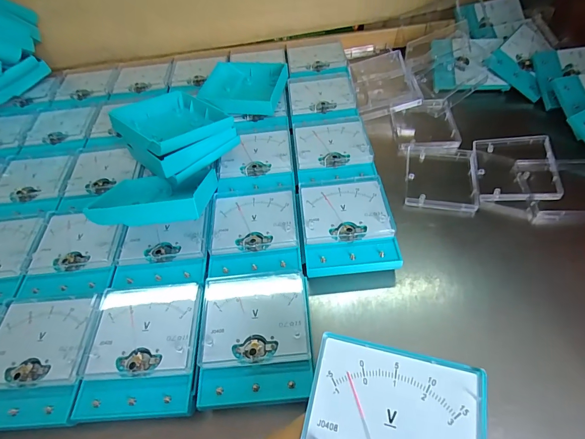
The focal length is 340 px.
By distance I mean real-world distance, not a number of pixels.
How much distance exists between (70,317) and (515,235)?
479 mm

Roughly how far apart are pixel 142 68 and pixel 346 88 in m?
0.38

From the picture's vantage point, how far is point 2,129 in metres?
0.54

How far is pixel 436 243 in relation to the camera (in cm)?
38.7

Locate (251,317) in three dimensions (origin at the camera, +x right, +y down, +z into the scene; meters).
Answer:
(-0.038, 0.092, 0.320)

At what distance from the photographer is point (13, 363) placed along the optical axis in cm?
31.3

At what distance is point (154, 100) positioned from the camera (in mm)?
448

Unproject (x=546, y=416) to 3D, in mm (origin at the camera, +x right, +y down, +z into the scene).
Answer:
(211, 164, 284)

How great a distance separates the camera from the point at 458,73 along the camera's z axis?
54.3 centimetres

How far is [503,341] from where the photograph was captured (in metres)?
0.32

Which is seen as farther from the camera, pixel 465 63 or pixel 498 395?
pixel 465 63

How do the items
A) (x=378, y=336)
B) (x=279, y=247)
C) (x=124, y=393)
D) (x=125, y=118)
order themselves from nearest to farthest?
(x=124, y=393) → (x=378, y=336) → (x=279, y=247) → (x=125, y=118)

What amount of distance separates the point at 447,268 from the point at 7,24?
712 mm

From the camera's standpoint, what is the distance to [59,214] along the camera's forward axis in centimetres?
42.0

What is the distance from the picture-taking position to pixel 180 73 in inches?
23.26

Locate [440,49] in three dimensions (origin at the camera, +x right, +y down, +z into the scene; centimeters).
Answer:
(24.1, -27.7, 55.6)

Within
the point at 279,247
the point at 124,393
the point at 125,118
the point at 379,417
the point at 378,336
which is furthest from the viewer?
the point at 125,118

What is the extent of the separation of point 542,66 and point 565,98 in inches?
2.91

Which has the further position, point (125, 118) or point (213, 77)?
point (213, 77)

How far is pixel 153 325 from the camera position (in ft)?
1.06

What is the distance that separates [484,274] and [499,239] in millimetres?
56

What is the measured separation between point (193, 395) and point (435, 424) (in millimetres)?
194
